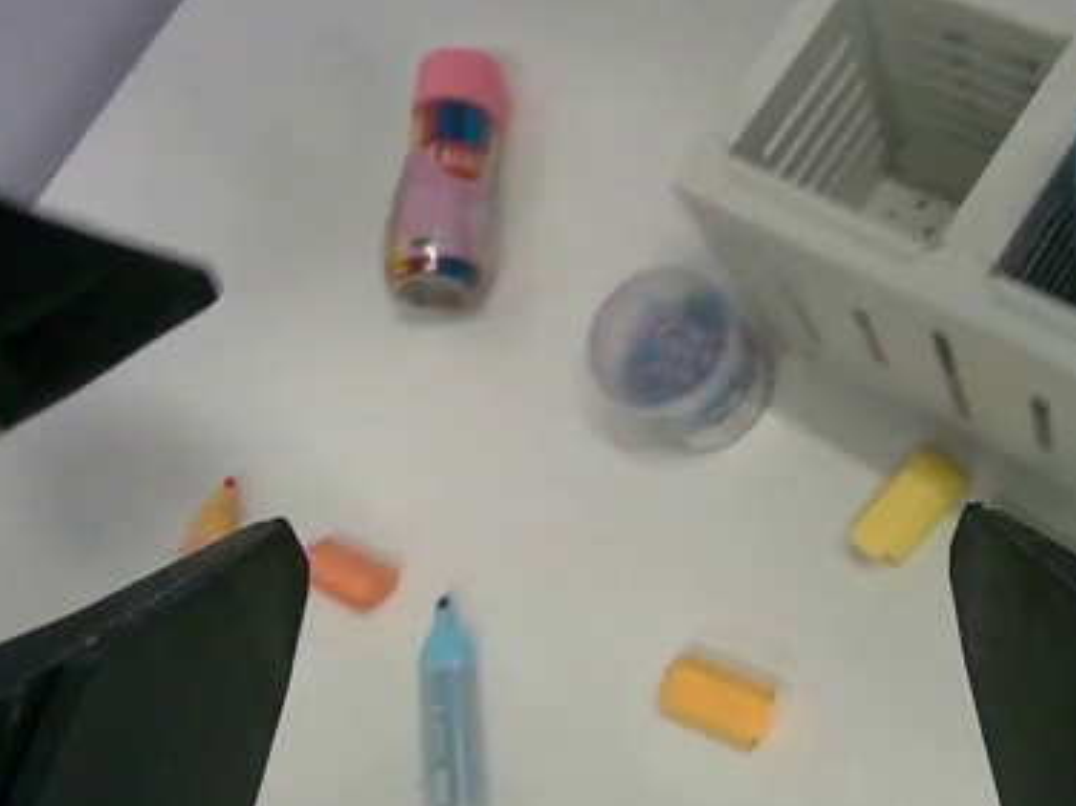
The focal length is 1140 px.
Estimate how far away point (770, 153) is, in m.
0.367
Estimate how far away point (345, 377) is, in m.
0.540
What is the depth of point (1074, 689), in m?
0.106
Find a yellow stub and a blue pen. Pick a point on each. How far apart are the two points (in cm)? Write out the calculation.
Yellow stub: at (713, 698), depth ≈ 41.0 cm
Blue pen: at (446, 664), depth ≈ 45.7 cm
Offset across the image ≈ 10.6 cm
Depth offset = 45.7 − 41.0 = 4.7 cm
Distance = √(offset across the image² + depth offset²) = √(10.6² + 4.7²) = 11.6 cm
